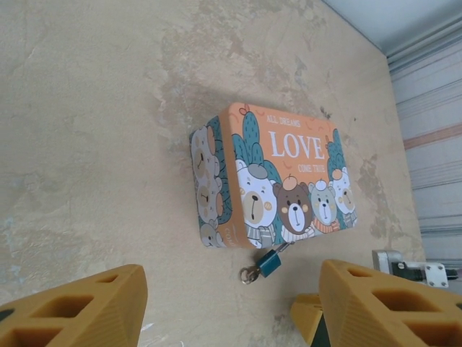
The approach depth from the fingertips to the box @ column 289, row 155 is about 18.9 centimeters.
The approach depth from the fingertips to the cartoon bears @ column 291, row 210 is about 15.1 centimeters.
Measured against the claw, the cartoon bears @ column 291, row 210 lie right.
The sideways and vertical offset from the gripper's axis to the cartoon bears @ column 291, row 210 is 5.7 centimeters to the right and 7.5 centimeters down.
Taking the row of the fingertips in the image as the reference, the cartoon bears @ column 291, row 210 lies above it.
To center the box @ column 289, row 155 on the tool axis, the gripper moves 5.8 centimeters to the right and 3.6 centimeters down.
